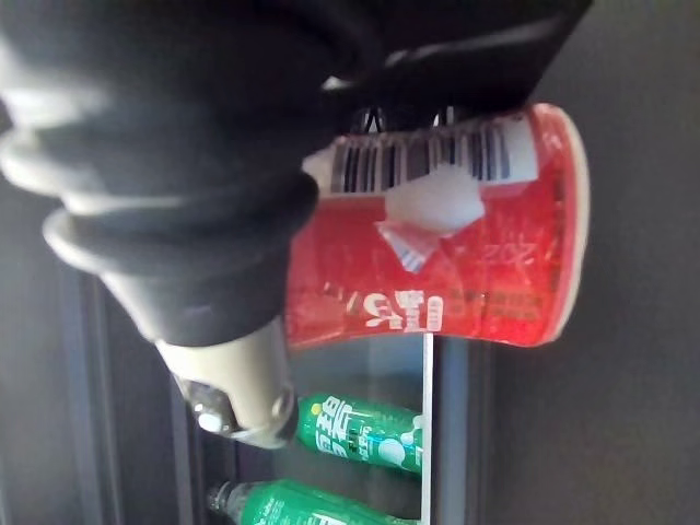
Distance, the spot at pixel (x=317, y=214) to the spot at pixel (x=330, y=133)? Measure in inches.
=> Just about 1.1 inches.
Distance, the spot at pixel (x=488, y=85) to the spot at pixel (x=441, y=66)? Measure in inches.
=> Just about 0.7 inches.
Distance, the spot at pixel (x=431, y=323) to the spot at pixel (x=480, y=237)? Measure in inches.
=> Just about 1.0 inches.
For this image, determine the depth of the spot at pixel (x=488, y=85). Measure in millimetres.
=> 84 millimetres from the camera.
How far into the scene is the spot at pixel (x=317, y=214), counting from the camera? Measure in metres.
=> 0.088 metres from the camera.
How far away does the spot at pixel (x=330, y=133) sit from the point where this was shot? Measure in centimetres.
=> About 6.3 centimetres from the camera.
